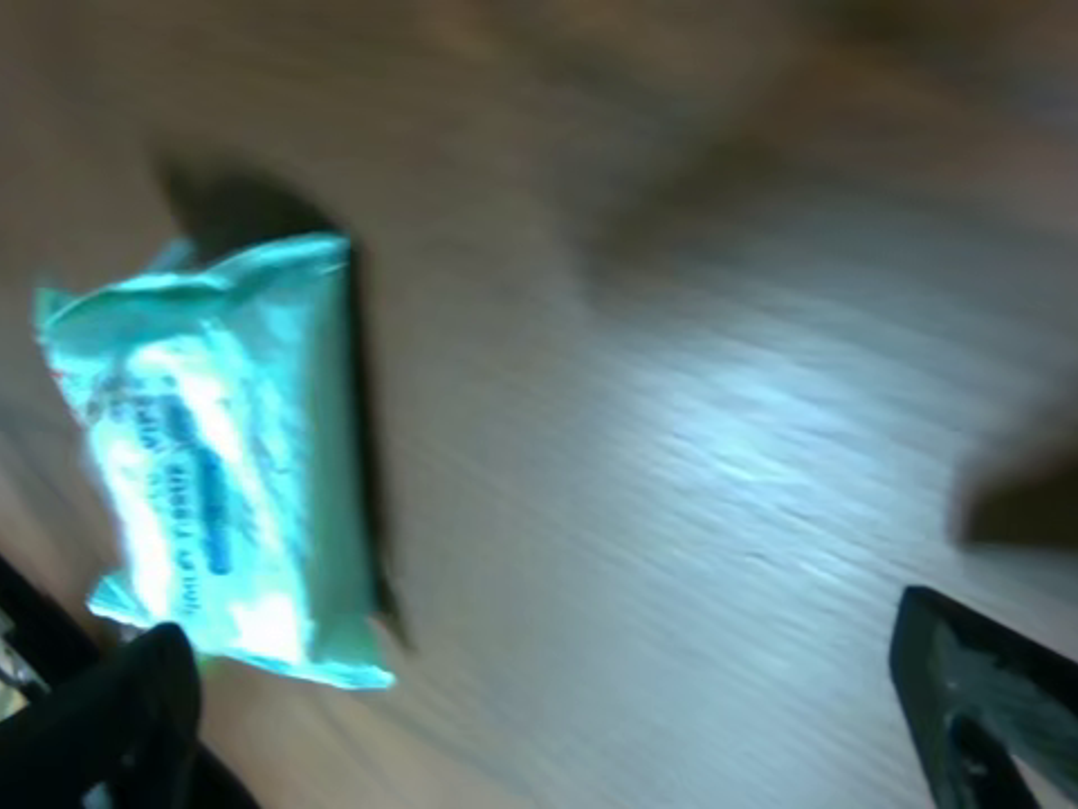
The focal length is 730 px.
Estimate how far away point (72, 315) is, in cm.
15.3
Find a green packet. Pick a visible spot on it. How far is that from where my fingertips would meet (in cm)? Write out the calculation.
Where the fingertips would meet: pixel (521, 669), depth ~ 9.5 cm
Green packet: pixel (198, 358), depth ~ 14.5 cm
Forward = object depth - fingertip depth = 14.5 - 9.5 = 5.0 cm
Right of the fingertips ~ -6.5 cm
Down from the fingertips ~ -4.3 cm
Distance = sqrt(forward**2 + right**2 + down**2) = sqrt(5.0**2 + (-6.5)**2 + (-4.3)**2) = 9.3 cm
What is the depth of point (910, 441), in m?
0.10
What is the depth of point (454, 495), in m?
0.16
